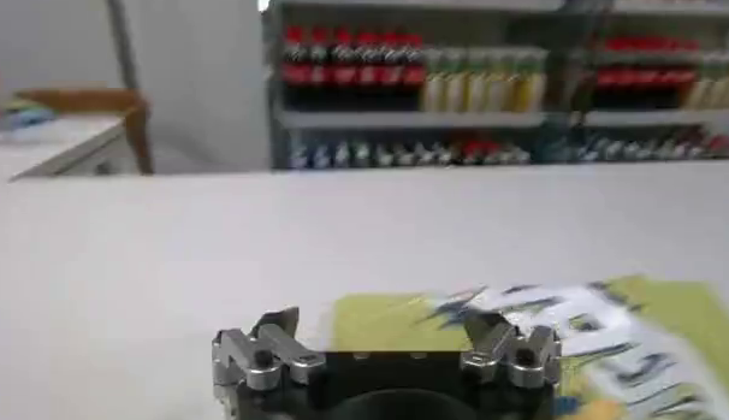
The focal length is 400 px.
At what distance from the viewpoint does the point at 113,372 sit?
9.57 inches

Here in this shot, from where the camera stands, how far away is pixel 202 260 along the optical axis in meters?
0.36

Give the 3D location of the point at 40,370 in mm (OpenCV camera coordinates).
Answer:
(-204, 101, 243)

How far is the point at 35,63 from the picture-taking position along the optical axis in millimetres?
1599

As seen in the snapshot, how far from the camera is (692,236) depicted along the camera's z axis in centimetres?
43.5

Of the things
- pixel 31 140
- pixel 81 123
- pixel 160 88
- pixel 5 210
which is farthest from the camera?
pixel 160 88

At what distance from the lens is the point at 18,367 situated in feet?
0.80

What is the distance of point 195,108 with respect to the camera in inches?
68.67

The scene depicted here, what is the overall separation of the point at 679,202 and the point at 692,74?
1.24 metres

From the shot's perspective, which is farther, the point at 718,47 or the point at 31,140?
the point at 718,47

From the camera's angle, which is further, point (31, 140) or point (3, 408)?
point (31, 140)

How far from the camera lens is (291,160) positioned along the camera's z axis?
4.489 ft

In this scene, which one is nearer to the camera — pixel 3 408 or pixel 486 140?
pixel 3 408

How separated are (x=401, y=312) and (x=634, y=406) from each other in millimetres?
152

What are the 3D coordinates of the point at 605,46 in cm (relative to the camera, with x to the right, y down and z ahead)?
(81.0, -54.9, 134.6)

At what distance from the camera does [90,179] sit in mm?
536

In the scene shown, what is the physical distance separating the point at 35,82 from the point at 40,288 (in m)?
1.81

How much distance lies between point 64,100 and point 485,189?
156.8cm

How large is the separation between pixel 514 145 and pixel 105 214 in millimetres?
1402

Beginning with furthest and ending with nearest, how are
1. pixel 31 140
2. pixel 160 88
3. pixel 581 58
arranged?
pixel 160 88 > pixel 581 58 > pixel 31 140

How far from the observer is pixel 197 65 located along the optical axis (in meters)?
1.67

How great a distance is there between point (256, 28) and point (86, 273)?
1532mm

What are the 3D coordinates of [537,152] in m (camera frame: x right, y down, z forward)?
(0.621, -0.207, 1.438)
